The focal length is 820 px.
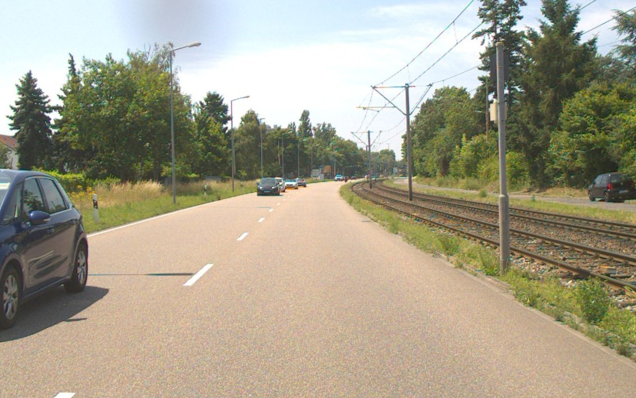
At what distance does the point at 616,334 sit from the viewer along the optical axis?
296 inches

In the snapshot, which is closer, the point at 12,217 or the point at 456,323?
the point at 456,323

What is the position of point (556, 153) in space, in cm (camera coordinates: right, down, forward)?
(1682, -309, 5816)

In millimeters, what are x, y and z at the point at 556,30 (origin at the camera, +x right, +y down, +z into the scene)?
(18419, -12424, 63412)

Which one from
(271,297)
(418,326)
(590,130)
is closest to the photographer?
(418,326)

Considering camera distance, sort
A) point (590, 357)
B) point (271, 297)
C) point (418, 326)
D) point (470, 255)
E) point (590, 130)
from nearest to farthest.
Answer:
1. point (590, 357)
2. point (418, 326)
3. point (271, 297)
4. point (470, 255)
5. point (590, 130)

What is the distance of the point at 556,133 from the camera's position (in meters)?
58.5

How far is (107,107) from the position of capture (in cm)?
6354

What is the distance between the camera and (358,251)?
57.2 feet

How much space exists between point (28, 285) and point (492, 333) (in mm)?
5032

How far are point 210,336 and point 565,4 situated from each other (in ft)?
204

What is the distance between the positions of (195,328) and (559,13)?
2409 inches

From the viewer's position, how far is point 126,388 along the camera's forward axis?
6.23 meters

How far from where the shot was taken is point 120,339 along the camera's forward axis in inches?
311

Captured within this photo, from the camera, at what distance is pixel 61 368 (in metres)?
6.66

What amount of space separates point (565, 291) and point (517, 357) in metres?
3.54

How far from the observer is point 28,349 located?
297 inches

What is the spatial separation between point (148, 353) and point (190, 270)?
666 centimetres

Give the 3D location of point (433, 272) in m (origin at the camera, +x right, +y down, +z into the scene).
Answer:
(1.91, 1.15, 13.57)

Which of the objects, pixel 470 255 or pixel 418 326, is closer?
pixel 418 326

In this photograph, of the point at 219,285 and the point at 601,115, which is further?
the point at 601,115

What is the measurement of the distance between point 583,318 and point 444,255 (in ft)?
25.8

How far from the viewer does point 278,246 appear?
18603 mm
